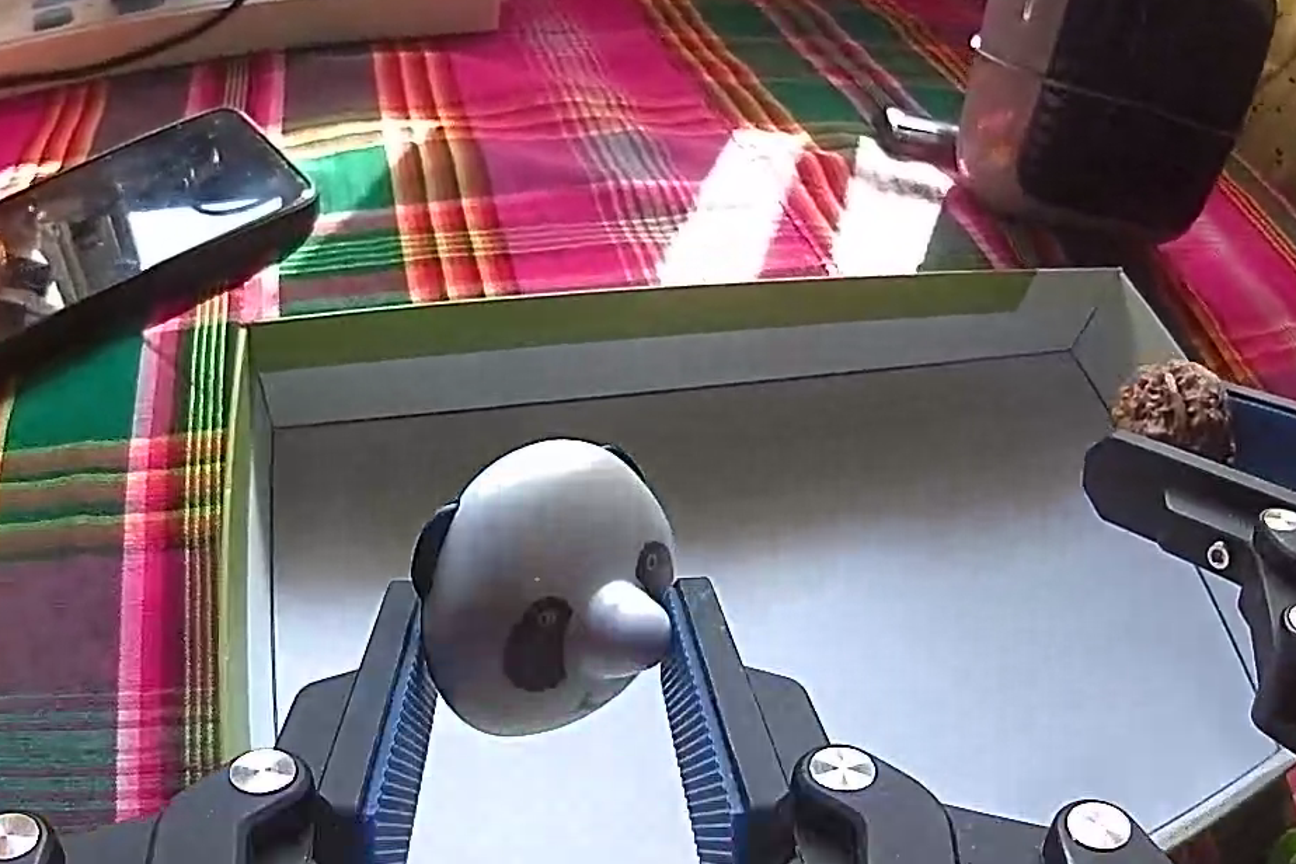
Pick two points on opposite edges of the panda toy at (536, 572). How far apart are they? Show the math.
Physical span ≈ 3.4 cm
Opposite edges: (485, 470), (603, 705)
Span in pixels = √((603 − 485)² + (705 − 470)²) = 263 px
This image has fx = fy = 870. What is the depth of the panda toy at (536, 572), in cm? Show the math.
Depth = focal length × physical span / span in pixels = 870 × 3.4 / 263 = 11.2 cm
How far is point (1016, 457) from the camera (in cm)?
20.6
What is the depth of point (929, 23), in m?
0.41
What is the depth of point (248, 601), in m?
0.15
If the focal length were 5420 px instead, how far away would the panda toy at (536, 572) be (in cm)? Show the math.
Depth = focal length × physical span / span in pixels = 5420 × 3.4 / 263 = 70.1 cm
